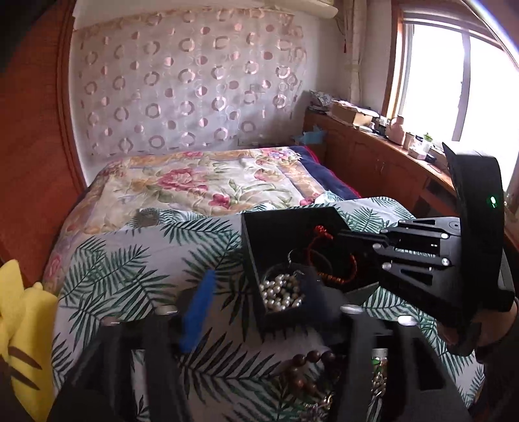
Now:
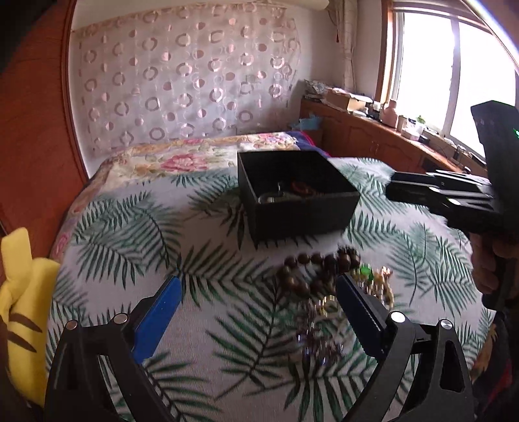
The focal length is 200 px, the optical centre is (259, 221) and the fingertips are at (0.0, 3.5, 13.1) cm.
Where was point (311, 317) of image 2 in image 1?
[316, 416]
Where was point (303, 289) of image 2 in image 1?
[310, 388]
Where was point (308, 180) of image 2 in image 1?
[320, 241]
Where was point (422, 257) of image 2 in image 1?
[430, 328]
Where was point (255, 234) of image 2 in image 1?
[261, 325]
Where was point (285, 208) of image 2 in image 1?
[298, 312]
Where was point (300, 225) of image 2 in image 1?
[312, 317]
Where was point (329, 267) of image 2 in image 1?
[337, 365]
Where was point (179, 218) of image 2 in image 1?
[174, 292]
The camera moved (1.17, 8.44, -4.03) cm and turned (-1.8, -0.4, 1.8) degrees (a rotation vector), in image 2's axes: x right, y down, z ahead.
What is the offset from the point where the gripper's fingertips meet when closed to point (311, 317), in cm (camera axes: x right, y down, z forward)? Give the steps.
Same point in image 1: (316, 416)
Lens distortion: too large to triangulate
Depth by eye ≈ 15.1 cm
Right of the camera ≈ 4.4 cm
Down from the camera ≈ 8.1 cm
From the fingertips = (right, down, depth) − fingertips = (4.4, 8.1, 15.1) − (0.0, 3.5, 13.1) = (4.4, 4.6, 2.0) cm
Would the fingertips close on that exact spot? no
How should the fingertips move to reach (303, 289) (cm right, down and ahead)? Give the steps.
Same point in image 1: (310, 388)
Lens distortion: too large to triangulate
Depth by eye ≈ 17.2 cm
Right of the camera ≈ 4.1 cm
Down from the camera ≈ 6.2 cm
From the fingertips = (right, down, depth) − fingertips = (4.1, 6.2, 17.2) − (0.0, 3.5, 13.1) = (4.1, 2.7, 4.1) cm
Would the fingertips close on that exact spot? no
